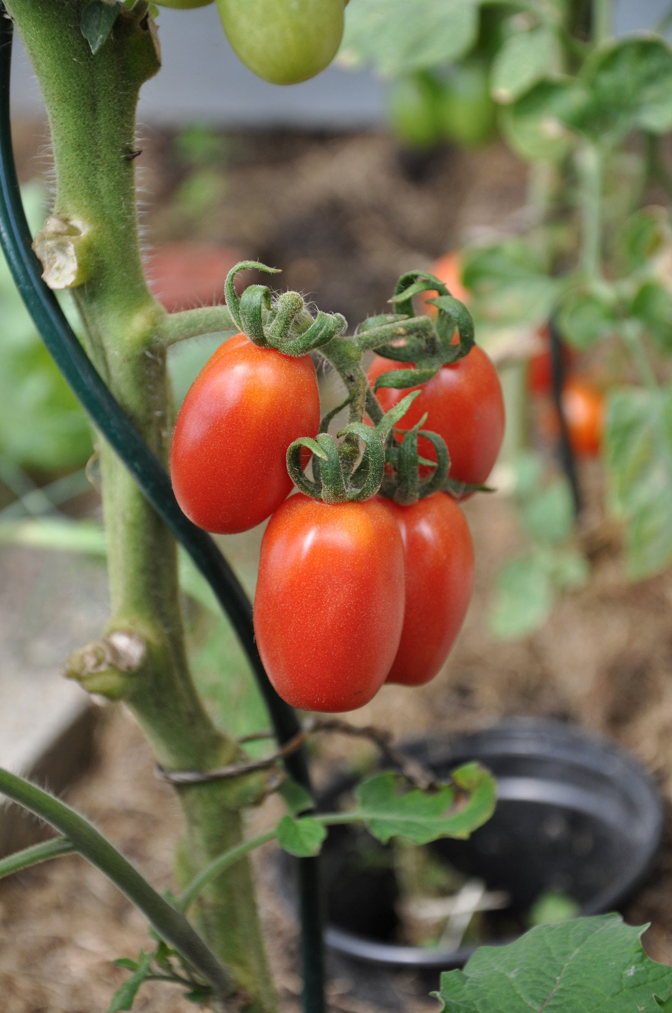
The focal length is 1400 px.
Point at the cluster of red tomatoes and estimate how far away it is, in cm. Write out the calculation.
Position in the image: (343, 550)
Endpoints: (243, 334), (416, 684)
Apparent span = √((416 − 243)² + (684 − 334)²) = 390 px
Actual span ≈ 9.5 cm
Depth = focal length × actual span ÷ apparent span = 1400 × 9.5 ÷ 390 = 34.1 cm
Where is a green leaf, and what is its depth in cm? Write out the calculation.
Position in the image: (426, 806)
Endpoints: (355, 811), (494, 800)
Apparent span = √((494 − 355)² + (811 − 800)²) = 139 px
Actual span ≈ 4.1 cm
Depth = focal length × actual span ÷ apparent span = 1400 × 4.1 ÷ 139 = 41.3 cm
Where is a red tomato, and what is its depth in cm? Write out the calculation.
Position in the image: (329, 601)
Endpoints: (323, 710), (335, 506)
Apparent span = √((335 − 323)² + (710 − 506)²) = 204 px
Actual span ≈ 5.0 cm
Depth = focal length × actual span ÷ apparent span = 1400 × 5.0 ÷ 204 = 34.3 cm
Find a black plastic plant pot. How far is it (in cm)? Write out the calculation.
Position in the image: (517, 849)
Endpoints: (329, 910), (654, 782)
Apparent span = √((654 − 329)² + (910 − 782)²) = 349 px
Actual span ≈ 17.1 cm
Depth = focal length × actual span ÷ apparent span = 1400 × 17.1 ÷ 349 = 68.6 cm
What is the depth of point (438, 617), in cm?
36.5
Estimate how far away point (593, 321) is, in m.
0.634
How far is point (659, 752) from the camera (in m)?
0.720
